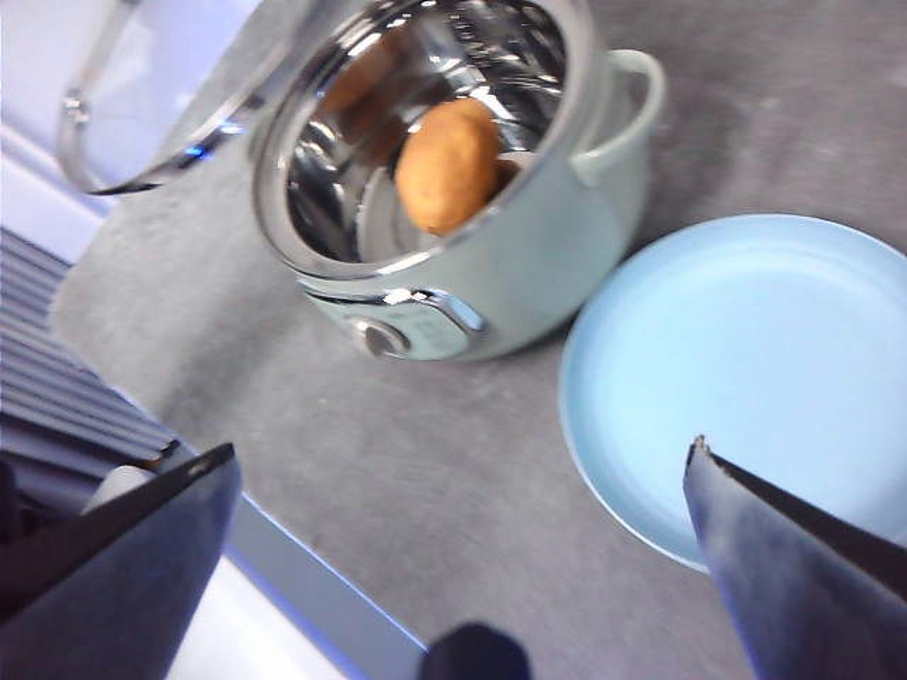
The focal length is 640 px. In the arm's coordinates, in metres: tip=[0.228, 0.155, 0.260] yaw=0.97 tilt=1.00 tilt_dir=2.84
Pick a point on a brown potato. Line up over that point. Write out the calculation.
Brown potato: pixel (447, 162)
Spot straight below the gripper: (668, 628)
Offset right in the image: about -0.074 m
Offset up in the image: about 0.258 m
Image right, in the arm's axes = (cos(yaw), sin(yaw)) = (cos(0.97), sin(0.97)) = (0.565, 0.825)
Image up, in the arm's axes = (-sin(yaw), cos(yaw)) = (-0.825, 0.565)
Move = offset right * image right + offset up * image up = -0.074 * (0.565, 0.825) + 0.258 * (-0.825, 0.565) = (-0.255, 0.085) m
Target = tip + move = (0.228, 0.155) + (-0.255, 0.085) = (-0.027, 0.240) m
Length of the move = sqrt((-0.255)^2 + 0.085^2) = 0.269 m
Already lined up (within 0.02 m)? 0.269 >= 0.02, so no
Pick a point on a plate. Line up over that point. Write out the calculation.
Plate: pixel (751, 374)
Spot straight below the gripper: (668, 628)
Offset right in the image: about 0.068 m
Offset up in the image: about 0.123 m
Image right, in the arm's axes = (cos(yaw), sin(yaw)) = (cos(0.97), sin(0.97)) = (0.565, 0.825)
Image up, in the arm's axes = (-sin(yaw), cos(yaw)) = (-0.825, 0.565)
Move = offset right * image right + offset up * image up = 0.068 * (0.565, 0.825) + 0.123 * (-0.825, 0.565) = (-0.063, 0.126) m
Target = tip + move = (0.228, 0.155) + (-0.063, 0.126) = (0.165, 0.281) m
Length of the move = sqrt((-0.063)^2 + 0.126^2) = 0.141 m
Already lined up (within 0.02 m)? 0.141 >= 0.02, so no
